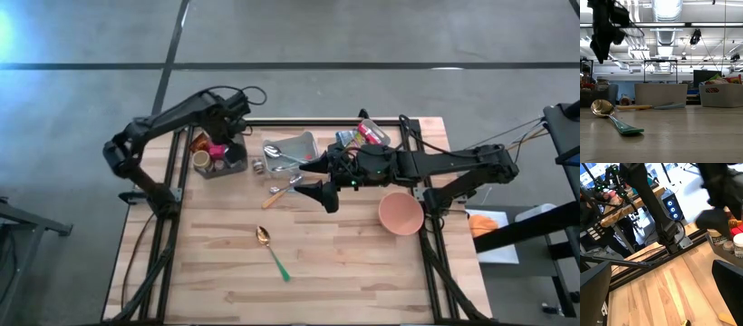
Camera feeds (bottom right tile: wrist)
How far is the bottle at [742, 245] from my fingertips? Use inches.
15.2 inches in a straight line.

